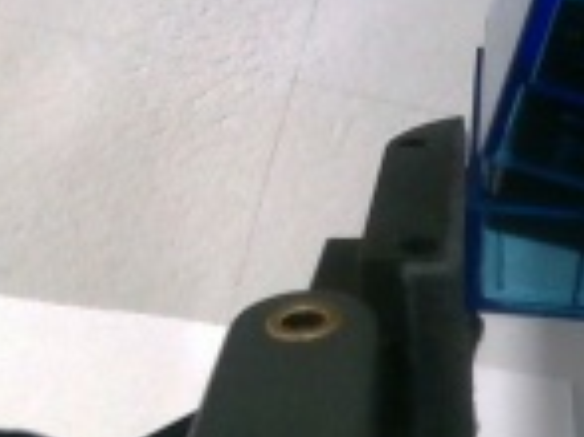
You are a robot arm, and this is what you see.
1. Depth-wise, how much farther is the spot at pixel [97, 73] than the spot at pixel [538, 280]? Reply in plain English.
About 18.5cm further away.
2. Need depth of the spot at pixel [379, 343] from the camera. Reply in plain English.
7.7cm or so.
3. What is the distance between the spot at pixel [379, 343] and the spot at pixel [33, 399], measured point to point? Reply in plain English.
About 14.4cm.
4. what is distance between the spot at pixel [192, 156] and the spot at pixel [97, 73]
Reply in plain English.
4.3cm or so.
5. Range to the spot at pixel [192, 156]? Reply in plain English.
It's about 25.7cm away.
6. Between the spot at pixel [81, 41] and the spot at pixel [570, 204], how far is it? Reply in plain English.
It comes to 22.2cm.
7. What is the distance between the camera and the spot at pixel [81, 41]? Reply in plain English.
Around 28.5cm.
